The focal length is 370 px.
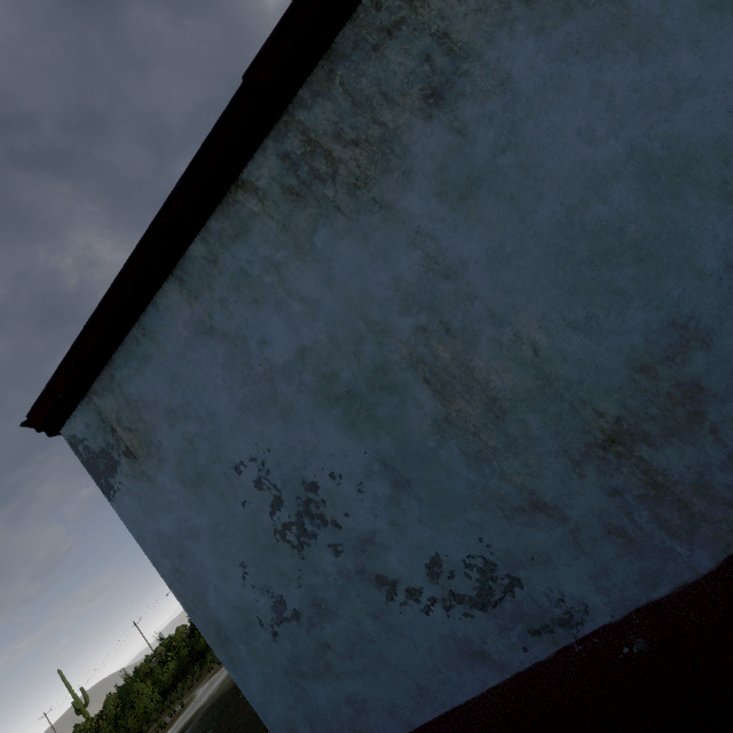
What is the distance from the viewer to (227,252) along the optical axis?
2326 mm

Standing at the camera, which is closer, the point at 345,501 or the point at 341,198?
the point at 341,198

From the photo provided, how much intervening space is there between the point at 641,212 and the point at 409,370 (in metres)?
1.27

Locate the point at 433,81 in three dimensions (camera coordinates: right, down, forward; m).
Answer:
(0.34, -1.44, 1.86)

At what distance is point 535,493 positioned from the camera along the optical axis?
1.87 metres

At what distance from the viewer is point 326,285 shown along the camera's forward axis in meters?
2.13

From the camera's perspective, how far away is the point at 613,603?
1.79 m

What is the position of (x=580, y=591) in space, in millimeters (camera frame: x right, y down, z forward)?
(1071, 1128, 1837)

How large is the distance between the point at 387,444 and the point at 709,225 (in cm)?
178

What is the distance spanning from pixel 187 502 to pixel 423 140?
2.74m

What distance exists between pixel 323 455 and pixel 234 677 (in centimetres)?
184

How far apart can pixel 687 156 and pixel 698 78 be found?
1.01ft

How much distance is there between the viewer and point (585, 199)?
5.55ft

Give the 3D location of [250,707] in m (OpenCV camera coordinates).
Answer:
(-2.69, 7.87, 8.47)

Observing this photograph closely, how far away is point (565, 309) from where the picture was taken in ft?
5.76

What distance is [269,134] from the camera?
85.3 inches

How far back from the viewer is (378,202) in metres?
2.00

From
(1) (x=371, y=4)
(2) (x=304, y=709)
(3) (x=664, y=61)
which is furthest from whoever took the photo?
(2) (x=304, y=709)

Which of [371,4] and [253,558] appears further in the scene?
[253,558]

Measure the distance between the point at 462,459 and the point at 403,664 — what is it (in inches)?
52.0

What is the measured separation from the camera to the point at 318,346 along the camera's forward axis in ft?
7.14

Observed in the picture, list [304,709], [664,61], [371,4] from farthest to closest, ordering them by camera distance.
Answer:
[304,709], [371,4], [664,61]

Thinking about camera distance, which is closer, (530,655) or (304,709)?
(530,655)
